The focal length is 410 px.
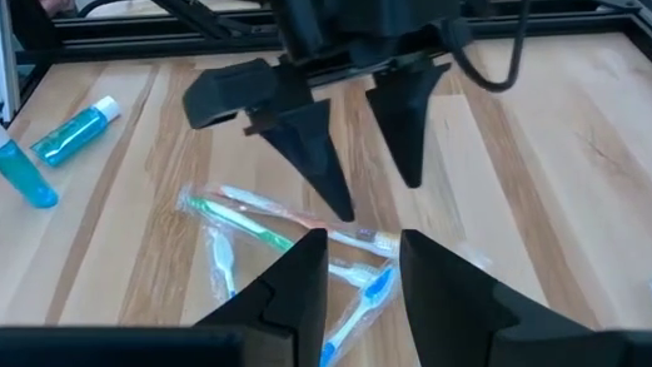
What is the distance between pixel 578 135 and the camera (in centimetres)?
39.1

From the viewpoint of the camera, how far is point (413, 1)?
0.574ft

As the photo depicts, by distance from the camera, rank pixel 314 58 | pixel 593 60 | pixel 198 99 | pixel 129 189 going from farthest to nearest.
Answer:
pixel 593 60
pixel 129 189
pixel 314 58
pixel 198 99

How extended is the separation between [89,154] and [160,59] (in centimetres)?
16.5

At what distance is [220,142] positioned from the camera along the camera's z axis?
40.4 cm

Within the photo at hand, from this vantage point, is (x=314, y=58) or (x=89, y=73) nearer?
(x=314, y=58)

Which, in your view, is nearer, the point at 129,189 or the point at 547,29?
the point at 129,189

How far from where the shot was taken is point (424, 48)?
0.247 meters

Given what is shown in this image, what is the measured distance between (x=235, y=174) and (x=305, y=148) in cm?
17.6

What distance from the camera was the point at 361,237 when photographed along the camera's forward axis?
0.329 meters

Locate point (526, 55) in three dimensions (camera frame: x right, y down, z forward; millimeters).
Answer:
(238, -152, 475)

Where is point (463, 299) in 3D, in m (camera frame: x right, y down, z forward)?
(0.023, 0.019, 0.067)

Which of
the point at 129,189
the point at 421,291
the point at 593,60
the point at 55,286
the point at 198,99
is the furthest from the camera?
the point at 593,60

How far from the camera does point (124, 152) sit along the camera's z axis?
40.0cm

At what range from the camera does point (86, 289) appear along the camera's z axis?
1.011 ft

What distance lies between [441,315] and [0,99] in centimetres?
53.5

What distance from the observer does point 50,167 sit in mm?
391

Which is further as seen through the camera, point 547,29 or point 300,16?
point 547,29

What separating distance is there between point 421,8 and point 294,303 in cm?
15.6

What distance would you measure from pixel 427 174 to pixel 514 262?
10.4cm

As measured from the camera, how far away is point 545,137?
0.392m

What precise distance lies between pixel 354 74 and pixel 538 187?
8.49 inches

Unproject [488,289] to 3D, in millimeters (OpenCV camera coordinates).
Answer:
(28, 18, 71)
